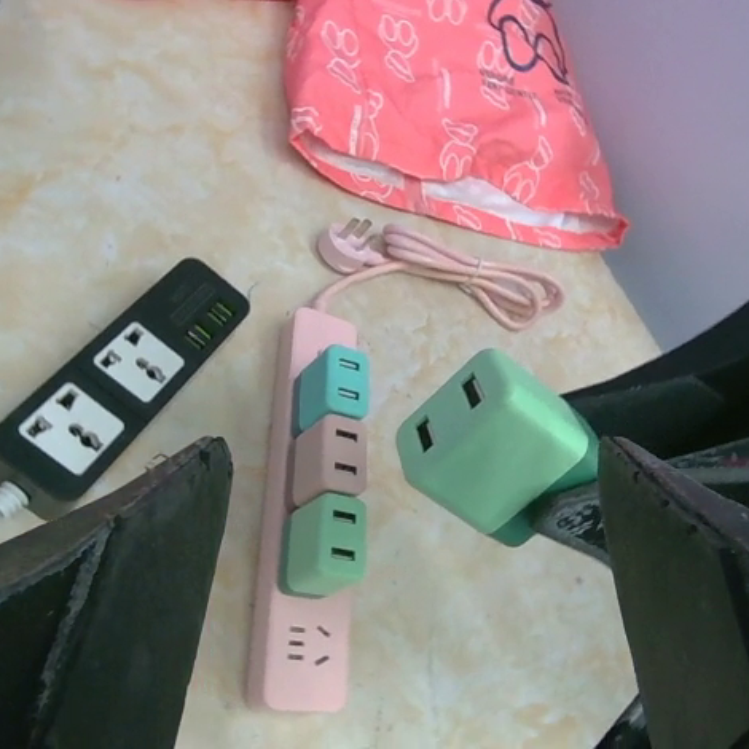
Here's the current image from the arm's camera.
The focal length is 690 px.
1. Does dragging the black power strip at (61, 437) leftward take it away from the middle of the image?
Yes
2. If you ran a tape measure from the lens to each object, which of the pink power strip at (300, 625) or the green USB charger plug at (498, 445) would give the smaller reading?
The green USB charger plug
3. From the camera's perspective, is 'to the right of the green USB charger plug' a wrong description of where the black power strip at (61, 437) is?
Yes
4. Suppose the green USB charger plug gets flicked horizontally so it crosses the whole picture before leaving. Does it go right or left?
Left
